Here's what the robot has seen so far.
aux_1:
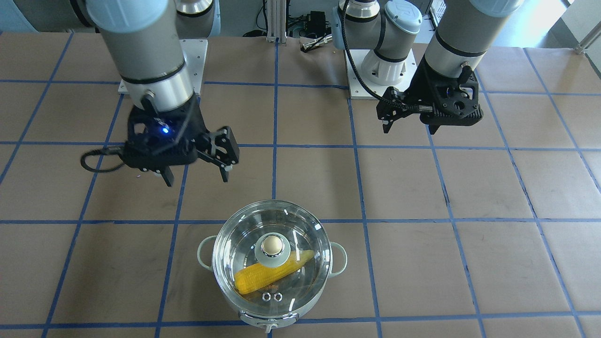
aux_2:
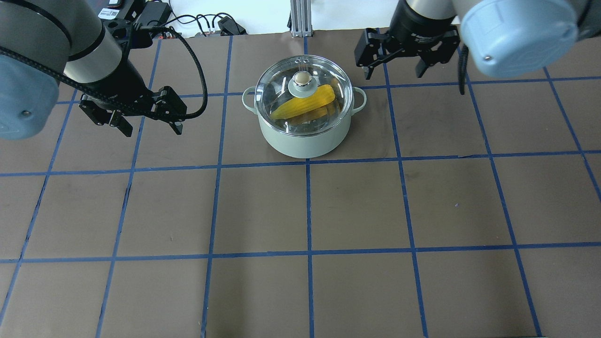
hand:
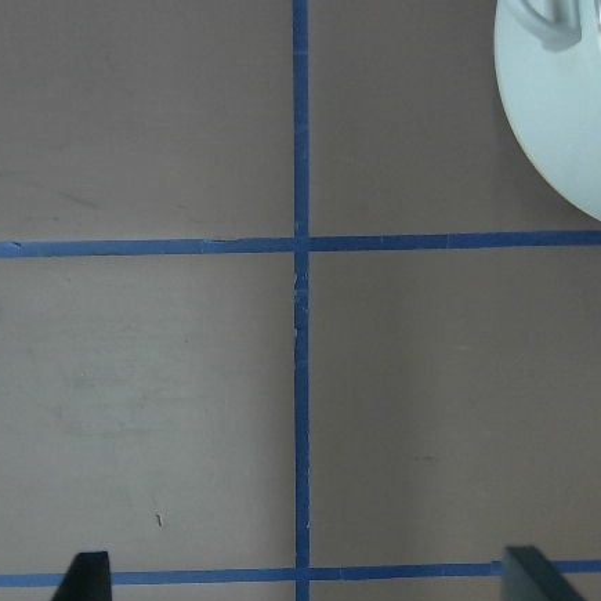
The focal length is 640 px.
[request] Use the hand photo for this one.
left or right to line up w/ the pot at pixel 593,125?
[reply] Right.
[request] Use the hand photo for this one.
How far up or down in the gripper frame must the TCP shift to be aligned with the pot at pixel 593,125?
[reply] 5.6 inches up.
